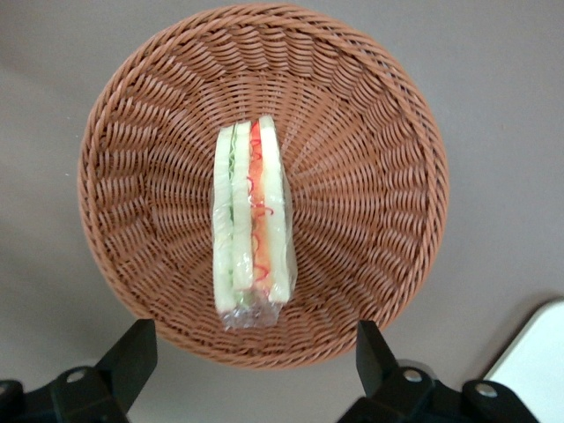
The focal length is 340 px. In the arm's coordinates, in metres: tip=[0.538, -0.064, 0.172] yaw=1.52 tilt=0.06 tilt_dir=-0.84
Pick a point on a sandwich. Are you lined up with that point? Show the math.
Sandwich: at (251, 229)
Where the gripper would land: (267, 283)
Offset right in the picture ≈ -0.012 m
Offset up in the picture ≈ 0.030 m
Picture right, in the arm's axes = (cos(yaw), sin(yaw)) = (cos(1.52), sin(1.52)) = (0.051, 0.999)
Picture up, in the arm's axes = (-sin(yaw), cos(yaw)) = (-0.999, 0.051)
Move = offset right * picture right + offset up * picture up = -0.012 * (0.051, 0.999) + 0.030 * (-0.999, 0.051) = (-0.031, -0.010) m
Goal = tip + move = (0.538, -0.064) + (-0.031, -0.010) = (0.507, -0.074) m
Distance to move = sqrt((-0.031)^2 + (-0.010)^2) = 0.033 m
Lined up (within 0.02 m)? 0.033 >= 0.02, so no
